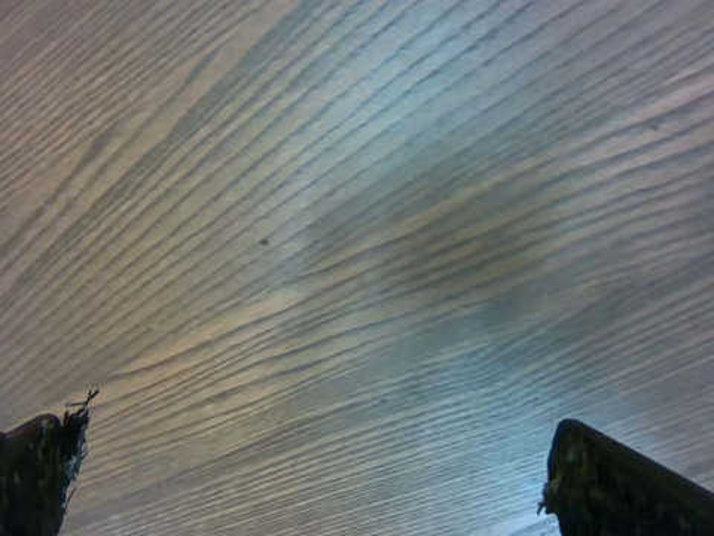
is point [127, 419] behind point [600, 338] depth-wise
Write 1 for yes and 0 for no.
1
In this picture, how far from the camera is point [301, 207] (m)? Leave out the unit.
0.24
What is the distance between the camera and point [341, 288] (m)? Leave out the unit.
0.25
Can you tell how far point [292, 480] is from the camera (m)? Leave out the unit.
0.27
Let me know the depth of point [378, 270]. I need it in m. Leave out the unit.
0.24
